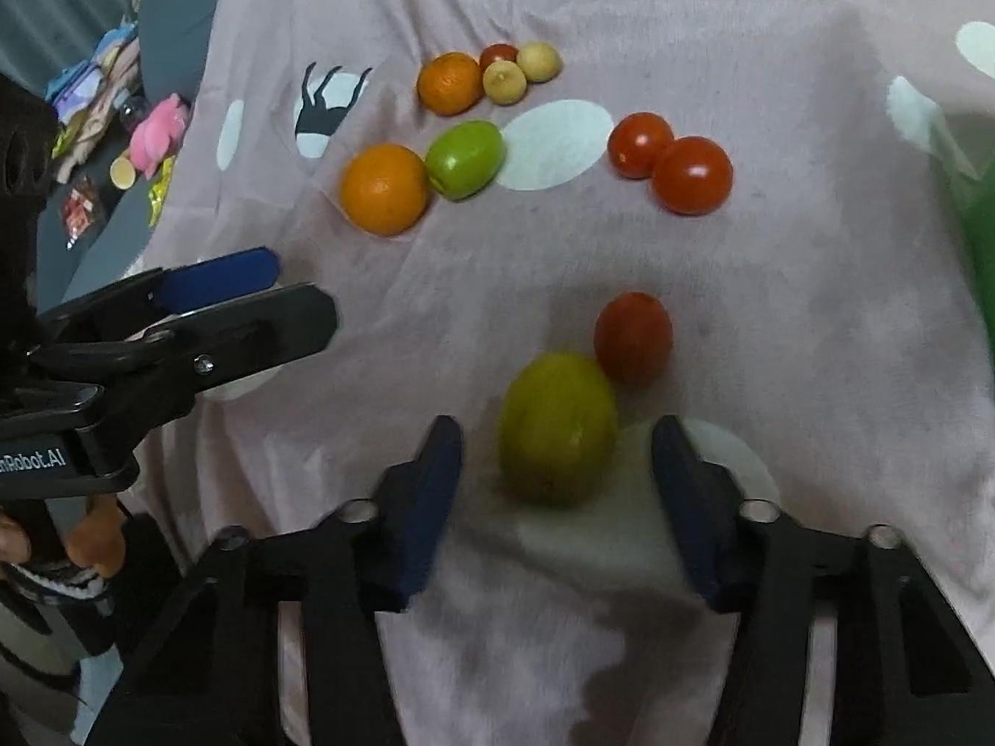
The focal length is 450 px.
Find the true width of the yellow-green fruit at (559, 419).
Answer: 3.2 cm.
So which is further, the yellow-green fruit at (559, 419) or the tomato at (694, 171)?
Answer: The tomato.
